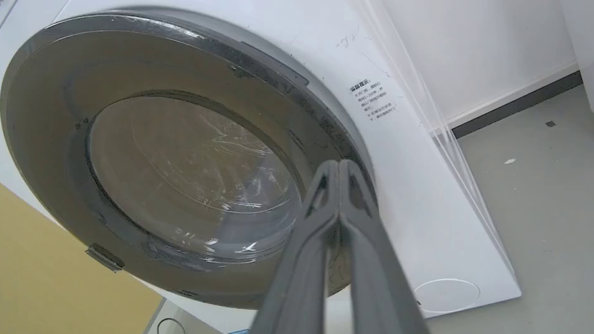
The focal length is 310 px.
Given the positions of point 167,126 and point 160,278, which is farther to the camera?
point 160,278

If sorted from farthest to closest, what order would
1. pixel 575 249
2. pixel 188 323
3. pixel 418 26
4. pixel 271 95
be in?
pixel 188 323 > pixel 418 26 > pixel 575 249 > pixel 271 95

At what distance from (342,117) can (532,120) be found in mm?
726

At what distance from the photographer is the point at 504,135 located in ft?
2.53

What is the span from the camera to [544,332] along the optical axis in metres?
0.45

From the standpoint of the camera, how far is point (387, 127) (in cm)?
32.5

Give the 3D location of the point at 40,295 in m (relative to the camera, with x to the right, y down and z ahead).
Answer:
(-0.740, 0.371, 0.966)

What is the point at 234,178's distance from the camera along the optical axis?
47.5cm

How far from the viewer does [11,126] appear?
1.255 ft

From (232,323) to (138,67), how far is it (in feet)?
1.90

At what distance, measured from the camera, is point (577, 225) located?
0.51m

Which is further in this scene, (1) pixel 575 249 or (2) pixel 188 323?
(2) pixel 188 323

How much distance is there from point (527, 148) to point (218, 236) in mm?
729

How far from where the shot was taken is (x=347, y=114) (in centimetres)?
32.1

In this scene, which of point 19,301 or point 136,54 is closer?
point 136,54

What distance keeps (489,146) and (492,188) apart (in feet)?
0.51

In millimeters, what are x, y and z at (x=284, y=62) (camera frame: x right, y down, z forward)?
(-11, -97, 284)

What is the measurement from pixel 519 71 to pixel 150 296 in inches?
54.93

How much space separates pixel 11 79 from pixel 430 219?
50.3cm

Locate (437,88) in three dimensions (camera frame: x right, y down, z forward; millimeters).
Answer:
(382, -214, 795)

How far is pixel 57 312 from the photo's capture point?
38.70 inches

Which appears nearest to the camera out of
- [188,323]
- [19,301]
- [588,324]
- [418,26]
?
[588,324]

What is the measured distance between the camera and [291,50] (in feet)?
0.97
